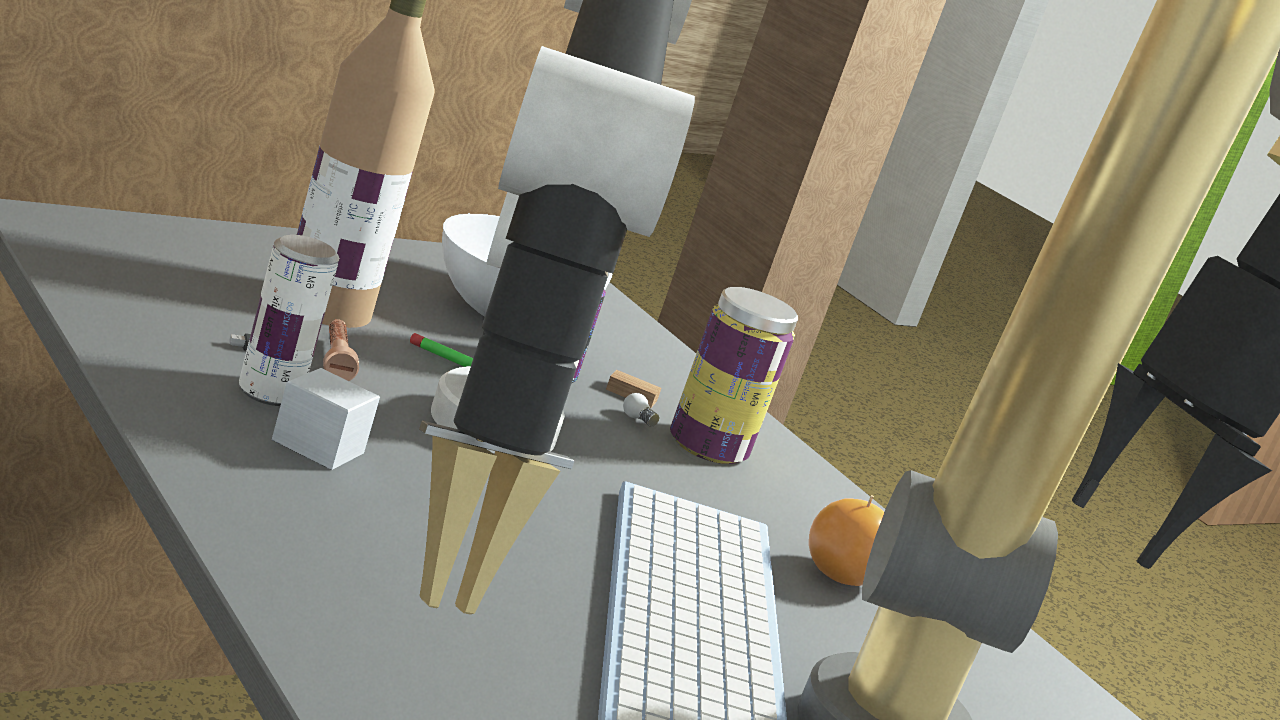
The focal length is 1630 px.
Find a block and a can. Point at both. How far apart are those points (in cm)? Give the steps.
Block: at (325, 418), depth ≈ 125.9 cm
Can: at (288, 316), depth ≈ 130.7 cm
Gap in the image plane ≈ 8.9 cm
Depth gap = 130.7 - 125.9 = 4.8 cm
Total distance = sqrt(gap in the image plane^2 + depth gap^2) = sqrt(8.9^2 + 4.8^2) = 10.1 cm
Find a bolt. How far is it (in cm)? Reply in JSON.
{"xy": [340, 353], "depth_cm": 140.9}
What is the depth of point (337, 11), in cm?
181.3
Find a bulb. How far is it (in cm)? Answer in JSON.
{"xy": [640, 409], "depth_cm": 154.2}
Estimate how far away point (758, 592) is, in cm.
126.9
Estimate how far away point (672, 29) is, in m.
1.281
